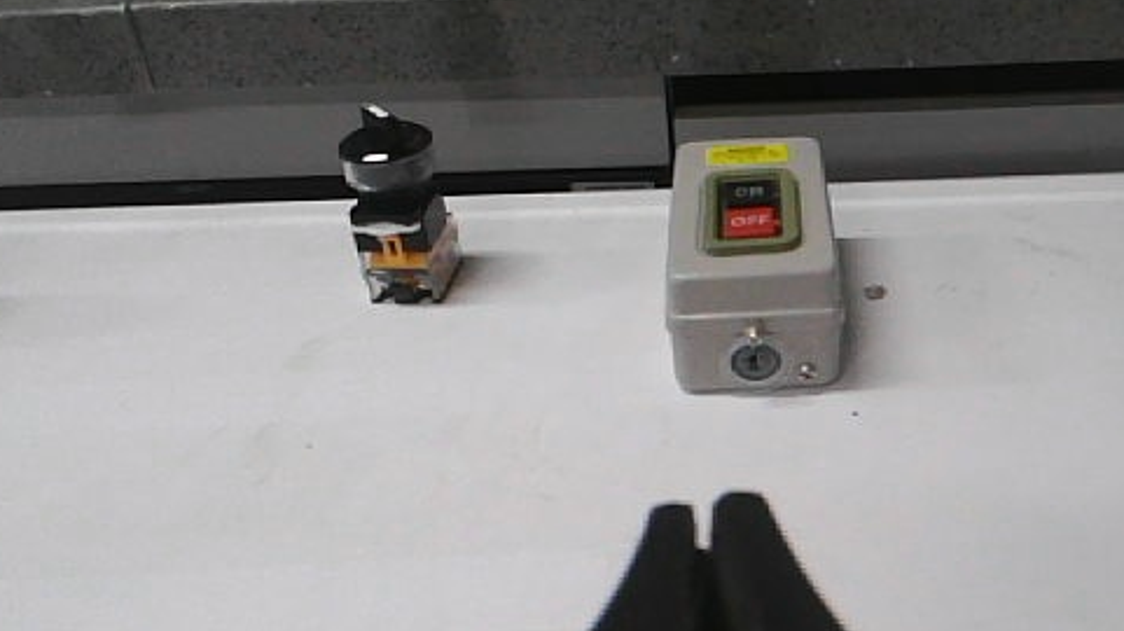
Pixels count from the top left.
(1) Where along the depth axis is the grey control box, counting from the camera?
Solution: About 37.1 centimeters
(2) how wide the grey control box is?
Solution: About 5.7 centimeters
